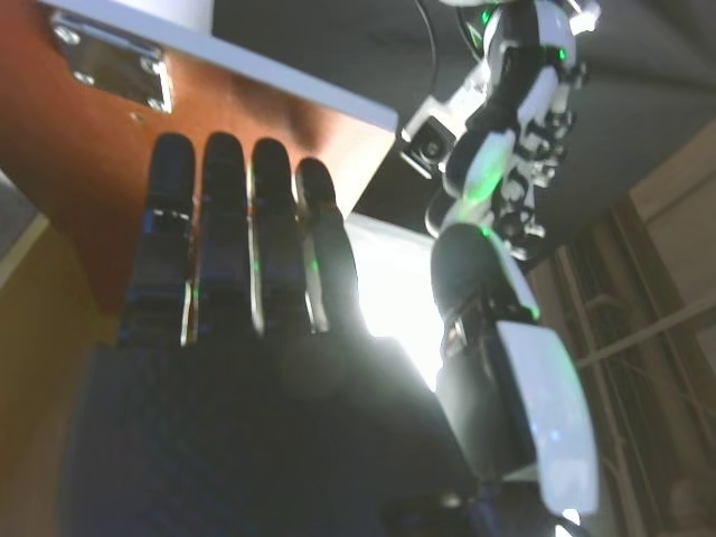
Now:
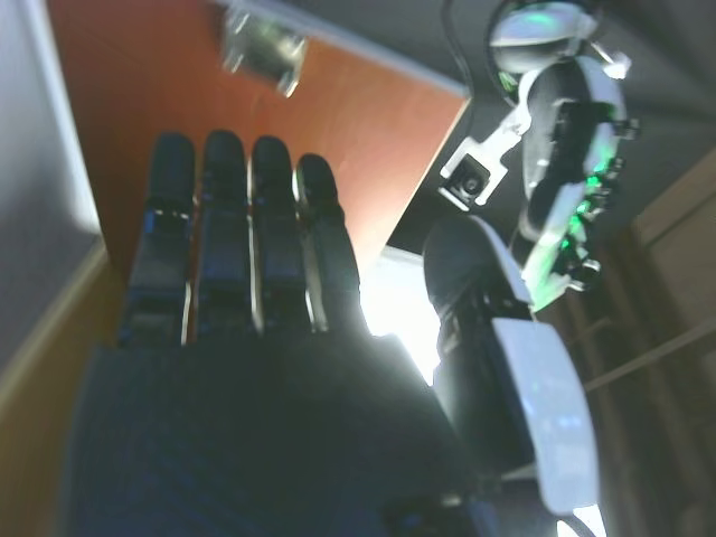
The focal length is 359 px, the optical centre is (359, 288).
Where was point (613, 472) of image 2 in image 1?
[605, 447]
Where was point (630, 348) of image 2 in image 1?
[626, 324]
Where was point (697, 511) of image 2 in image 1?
[687, 485]
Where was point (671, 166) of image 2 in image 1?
[666, 134]
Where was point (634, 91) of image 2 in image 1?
[627, 53]
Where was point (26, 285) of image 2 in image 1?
out of view
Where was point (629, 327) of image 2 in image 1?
[625, 303]
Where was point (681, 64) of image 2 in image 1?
[678, 23]
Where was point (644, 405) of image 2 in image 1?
[639, 381]
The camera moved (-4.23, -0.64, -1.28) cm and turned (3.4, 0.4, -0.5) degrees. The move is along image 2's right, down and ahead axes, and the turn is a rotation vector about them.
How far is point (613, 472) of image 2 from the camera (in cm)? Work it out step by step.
In image 1: (605, 447)
Lens distortion: too large to triangulate
Depth ≈ 163.3 cm
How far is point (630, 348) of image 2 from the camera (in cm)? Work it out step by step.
In image 1: (626, 324)
Lens distortion: too large to triangulate
Depth ≈ 176.4 cm
